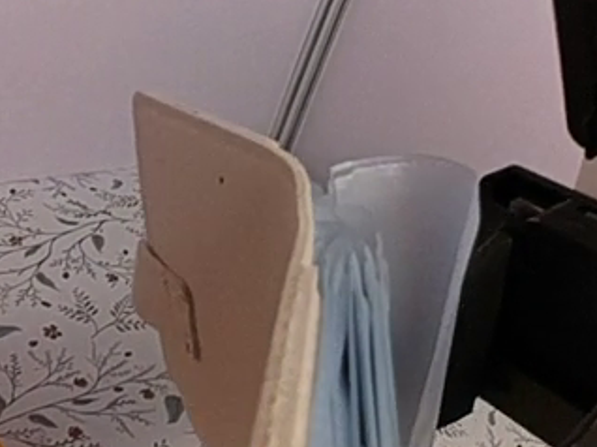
What's the straight distance from pixel <582, 410> over to pixel <535, 256>? (Unit: centimetres)
4.6 centimeters.
Pixel <6, 51> and pixel <582, 410>: which is further from the camera?
Pixel <6, 51>.
Pixel <293, 57> from pixel <434, 132>, distance? (Unit: centimetres)
25.2 centimeters.
